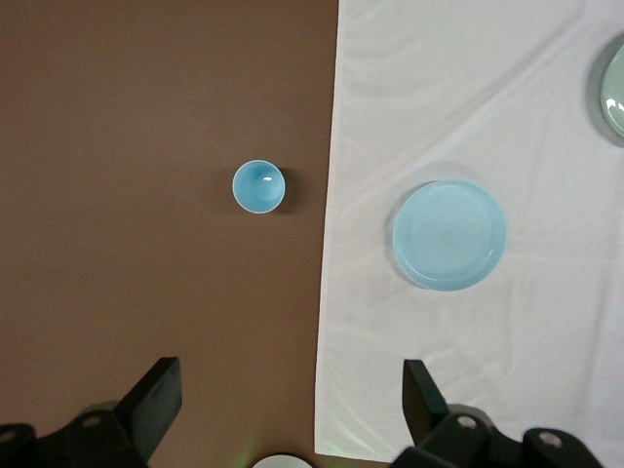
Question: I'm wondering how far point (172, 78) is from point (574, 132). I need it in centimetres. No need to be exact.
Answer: around 65 cm

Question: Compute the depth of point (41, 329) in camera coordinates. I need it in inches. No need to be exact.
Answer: around 27 in

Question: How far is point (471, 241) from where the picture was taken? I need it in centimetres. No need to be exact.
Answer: around 63 cm

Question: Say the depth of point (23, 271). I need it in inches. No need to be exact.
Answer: around 26 in

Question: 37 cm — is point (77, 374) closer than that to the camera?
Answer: nope

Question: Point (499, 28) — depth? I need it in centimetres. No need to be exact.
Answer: around 58 cm

